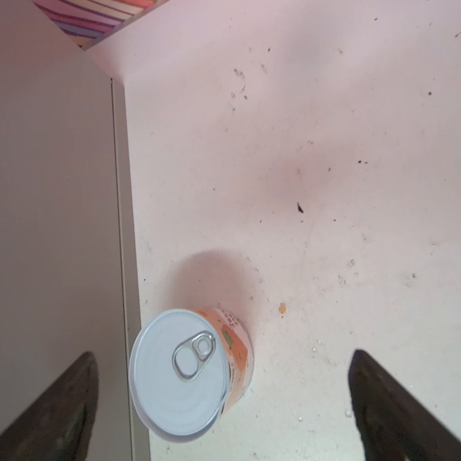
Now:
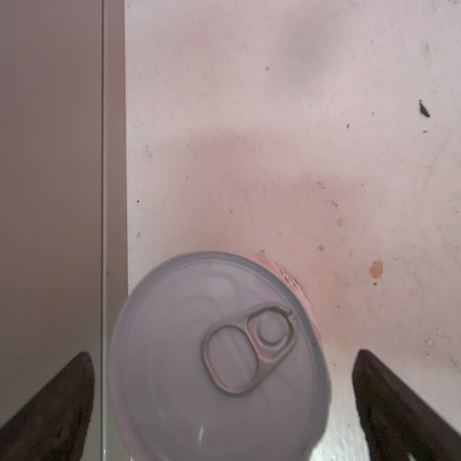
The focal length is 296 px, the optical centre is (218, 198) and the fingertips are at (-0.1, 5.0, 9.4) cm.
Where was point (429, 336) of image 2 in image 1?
[313, 345]
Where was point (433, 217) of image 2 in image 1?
[310, 273]
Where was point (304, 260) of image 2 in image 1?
[243, 307]
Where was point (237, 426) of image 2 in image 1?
[190, 393]
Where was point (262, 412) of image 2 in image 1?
[200, 385]
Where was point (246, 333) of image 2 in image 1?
[192, 347]
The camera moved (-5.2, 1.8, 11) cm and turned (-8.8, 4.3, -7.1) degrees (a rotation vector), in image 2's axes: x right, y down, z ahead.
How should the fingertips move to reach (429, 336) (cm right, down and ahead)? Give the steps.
Match in image 1: (313, 345)
Lens distortion: small
Without the rotation = (313, 345) rotated by (8.8, -4.3, 7.1) degrees = (269, 298)
Shift in x = 269 - 429 = -160 px
Pixels from centre = 269 - 218 = 51 px
Depth = (focal length × move right - pixels from centre × move ahead) / shift = (296 × (-5.2) - 51 × 11) / (-160) = (-1539.2 - 561) / (-160) = -2100.2 / (-160) = 13.1 cm
Right of the camera ≈ 9.4 cm
Down from the camera ≈ 5.7 cm
From the fingertips = (right, down, depth) - fingertips = (9.4, 5.7, 13.1) - (-0.1, 5.0, 9.4) = (9.5, 0.7, 3.7) cm
Between the fingers? no
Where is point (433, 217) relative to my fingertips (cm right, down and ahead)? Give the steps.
Match in image 1: (310, 273)
Lens distortion: small
Without the rotation = (310, 273) rotated by (8.8, -4.3, 7.1) degrees = (277, 234)
Shift in x = 277 - 433 = -156 px
Pixels from centre = 277 - 218 = 59 px
Depth = (focal length × move right - pixels from centre × move ahead) / shift = (296 × (-5.2) - 59 × 11) / (-156) = (-1539.2 - 649) / (-156) = -2188.2 / (-156) = 14.0 cm
Right of the camera = (x - centre x) × depth / focal length = (433 - 218) × 14.0 / 296 = 10.2 cm
Down from the camera = (y - centre y) × depth / focal length = (217 - 198) × 14.0 / 296 = 0.9 cm
From the fingertips = (right, down, depth) - fingertips = (10.2, 0.9, 14.0) - (-0.1, 5.0, 9.4) = (10.3, -4.1, 4.6) cm
Between the fingers? no
